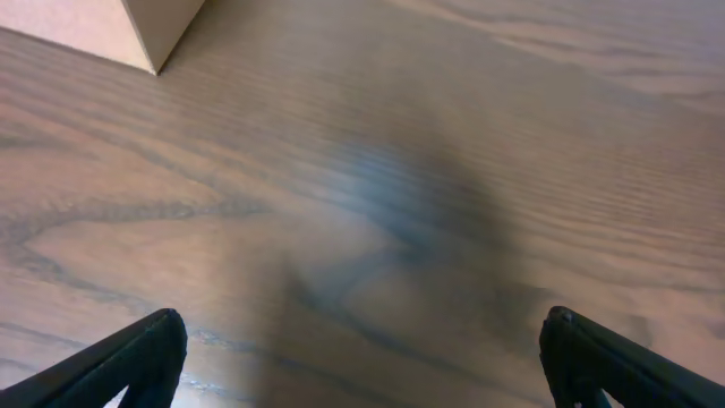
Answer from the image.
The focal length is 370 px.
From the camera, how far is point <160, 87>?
8.0 in
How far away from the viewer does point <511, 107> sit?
9.7 in
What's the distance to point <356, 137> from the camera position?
8.4 in
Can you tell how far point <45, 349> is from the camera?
5.7 in
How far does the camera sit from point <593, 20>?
11.9 in
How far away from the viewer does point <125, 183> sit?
7.0 in
